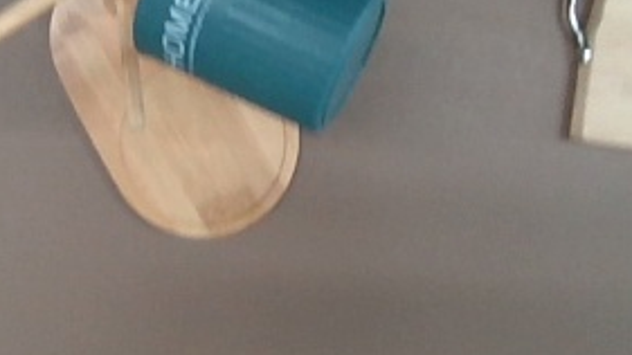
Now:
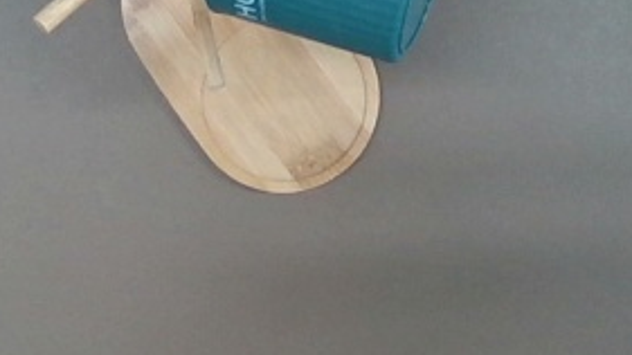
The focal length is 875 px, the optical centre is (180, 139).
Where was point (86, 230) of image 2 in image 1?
out of view
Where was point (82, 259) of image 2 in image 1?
out of view
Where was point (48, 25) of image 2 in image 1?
out of view
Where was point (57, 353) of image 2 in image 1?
out of view
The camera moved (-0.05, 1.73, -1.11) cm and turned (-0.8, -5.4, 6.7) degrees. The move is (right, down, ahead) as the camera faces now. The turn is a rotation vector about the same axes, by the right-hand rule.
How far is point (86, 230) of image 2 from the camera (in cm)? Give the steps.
In image 1: out of view, so can't triangulate
Depth by eye: about 64.5 cm
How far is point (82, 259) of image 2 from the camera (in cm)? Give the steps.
In image 1: out of view, so can't triangulate
Depth by eye: about 64.6 cm
